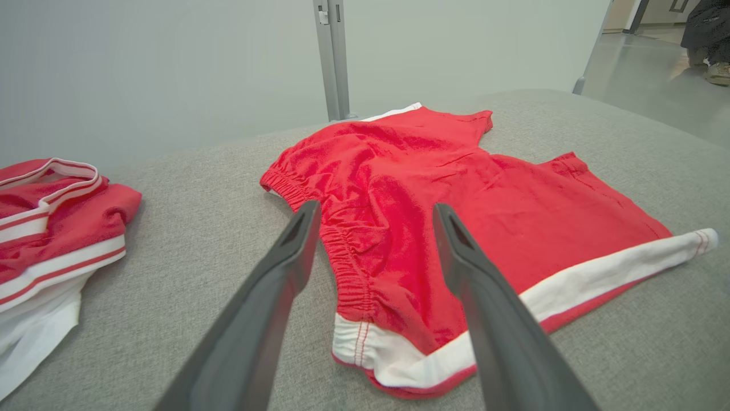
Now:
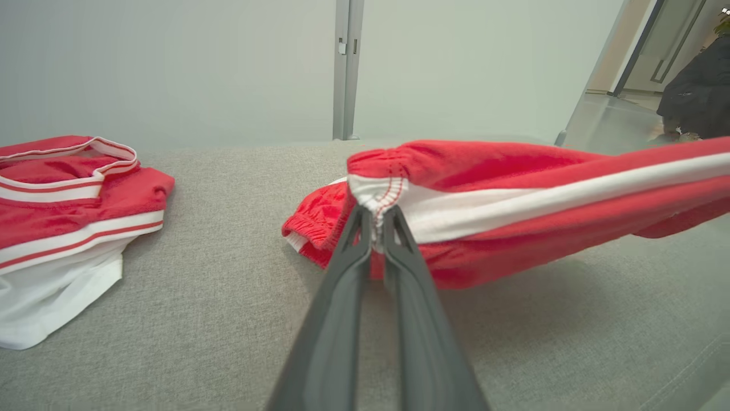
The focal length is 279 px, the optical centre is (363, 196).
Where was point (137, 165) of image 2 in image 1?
[102, 183]
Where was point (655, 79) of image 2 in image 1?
[674, 8]
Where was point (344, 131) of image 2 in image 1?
[340, 110]
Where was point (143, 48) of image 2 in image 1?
[109, 52]
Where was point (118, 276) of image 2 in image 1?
[74, 322]
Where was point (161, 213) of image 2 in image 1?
[120, 239]
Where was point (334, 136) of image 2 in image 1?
[330, 117]
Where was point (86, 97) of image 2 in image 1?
[64, 114]
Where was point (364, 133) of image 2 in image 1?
[361, 111]
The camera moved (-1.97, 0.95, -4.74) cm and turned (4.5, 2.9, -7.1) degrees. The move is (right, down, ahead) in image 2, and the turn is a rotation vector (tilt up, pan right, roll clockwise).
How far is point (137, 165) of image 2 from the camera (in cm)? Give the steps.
In image 1: (102, 183)
Lens distortion: too large to triangulate
Depth ≈ 29.8 cm
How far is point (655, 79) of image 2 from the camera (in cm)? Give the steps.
In image 1: (674, 8)
Lens distortion: too large to triangulate
Depth ≈ 318.1 cm
